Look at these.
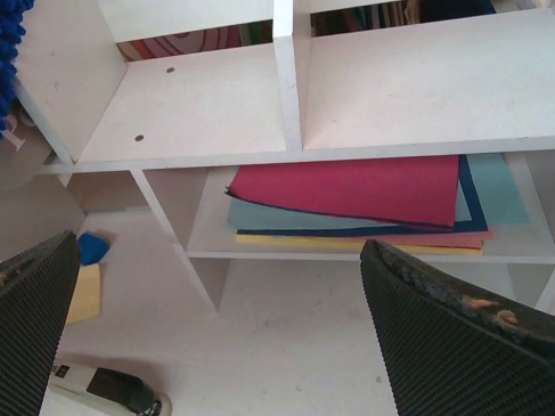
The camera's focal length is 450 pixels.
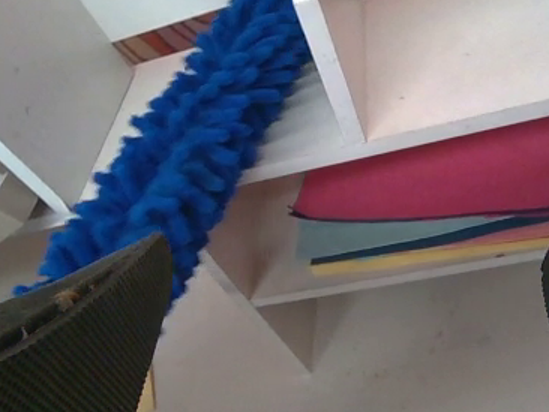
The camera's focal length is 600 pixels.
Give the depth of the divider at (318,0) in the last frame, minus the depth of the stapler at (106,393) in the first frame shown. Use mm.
-183 mm
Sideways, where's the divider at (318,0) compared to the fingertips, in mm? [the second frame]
left: 19 mm
